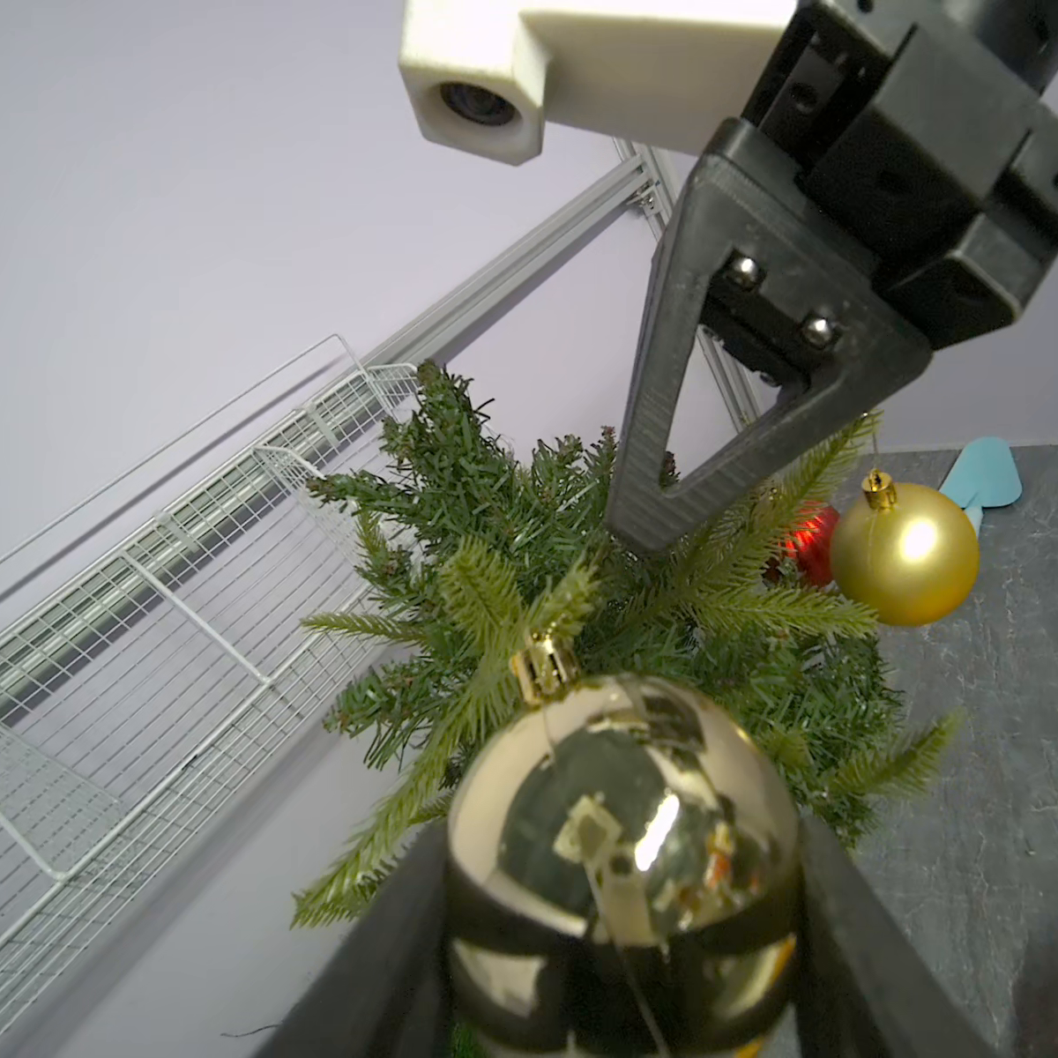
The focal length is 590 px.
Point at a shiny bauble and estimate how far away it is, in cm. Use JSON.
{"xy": [905, 541], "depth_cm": 23.9}
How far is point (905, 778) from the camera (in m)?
0.21
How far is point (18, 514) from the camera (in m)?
0.39
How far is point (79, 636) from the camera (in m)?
0.41
